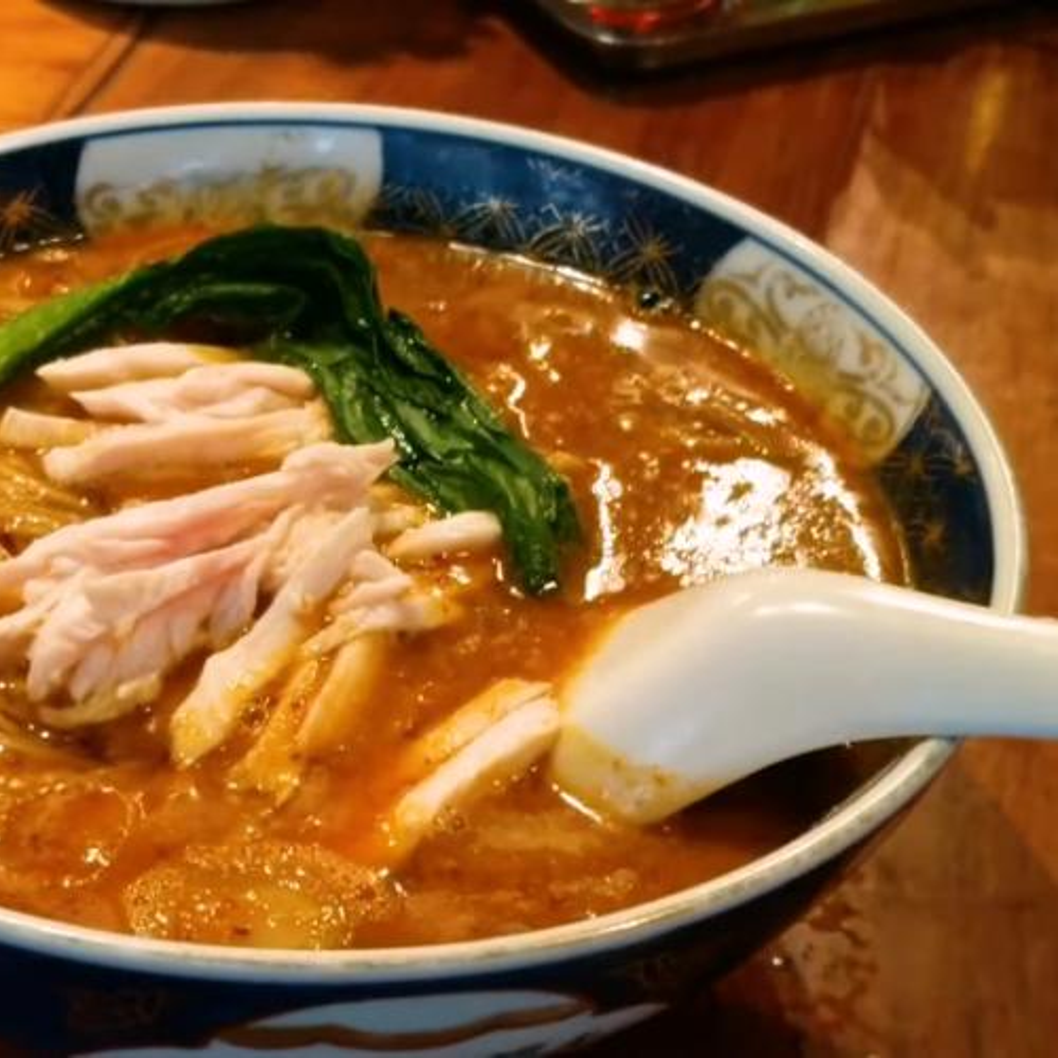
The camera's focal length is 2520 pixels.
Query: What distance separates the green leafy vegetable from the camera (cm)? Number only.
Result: 40.8
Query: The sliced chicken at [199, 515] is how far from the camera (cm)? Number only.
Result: 35.6
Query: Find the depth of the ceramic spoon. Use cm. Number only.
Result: 31.1
